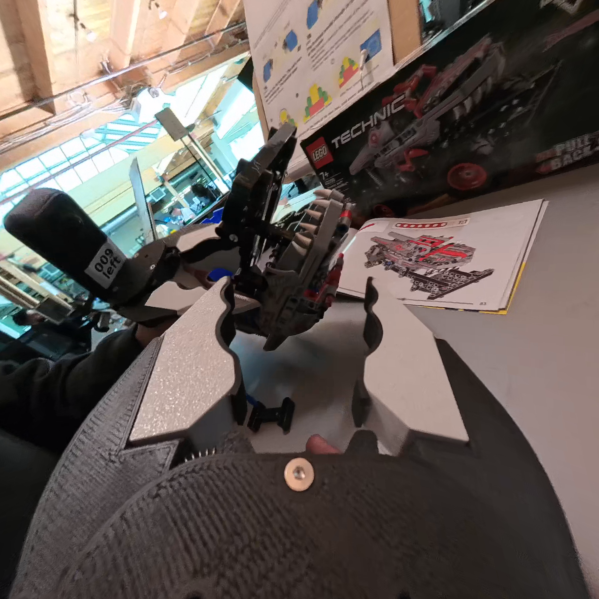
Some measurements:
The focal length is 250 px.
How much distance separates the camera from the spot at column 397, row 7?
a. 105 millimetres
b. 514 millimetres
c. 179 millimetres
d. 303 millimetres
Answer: d.
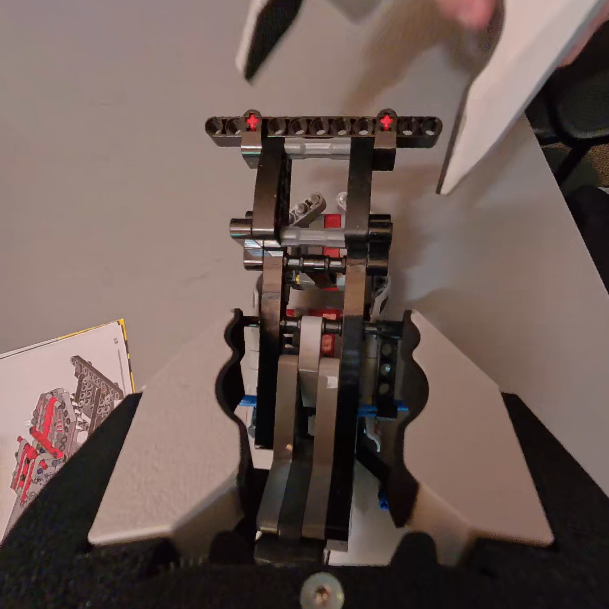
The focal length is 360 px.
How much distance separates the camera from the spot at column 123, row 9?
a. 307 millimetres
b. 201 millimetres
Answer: a.
